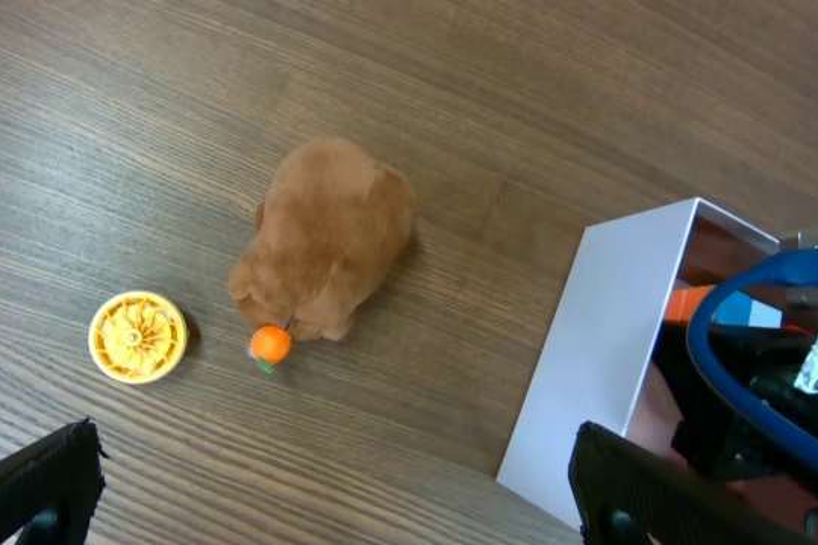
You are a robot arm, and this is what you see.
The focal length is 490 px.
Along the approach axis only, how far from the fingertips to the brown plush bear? Around 15.0 cm
